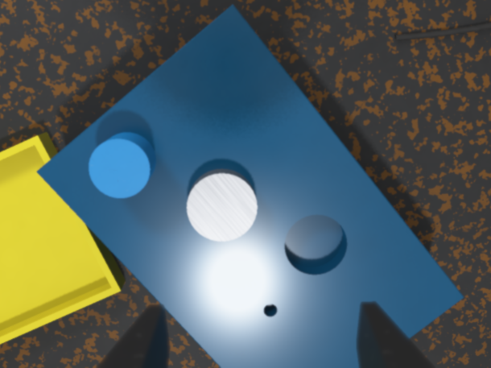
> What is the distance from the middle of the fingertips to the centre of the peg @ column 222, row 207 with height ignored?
1.3 centimeters
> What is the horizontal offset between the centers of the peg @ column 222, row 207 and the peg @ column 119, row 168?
4.7 centimeters
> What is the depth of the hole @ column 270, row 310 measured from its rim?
0.7 centimeters
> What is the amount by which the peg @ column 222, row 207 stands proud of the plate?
1.1 centimeters
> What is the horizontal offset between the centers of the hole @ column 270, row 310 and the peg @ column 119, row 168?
9.9 centimeters
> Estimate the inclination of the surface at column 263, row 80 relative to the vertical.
90 degrees
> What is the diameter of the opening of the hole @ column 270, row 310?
0.7 centimeters
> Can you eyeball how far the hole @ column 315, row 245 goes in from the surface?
1.0 centimeters
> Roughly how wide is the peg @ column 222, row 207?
3.1 centimeters
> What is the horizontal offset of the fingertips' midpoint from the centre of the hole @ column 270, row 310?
6.5 centimeters
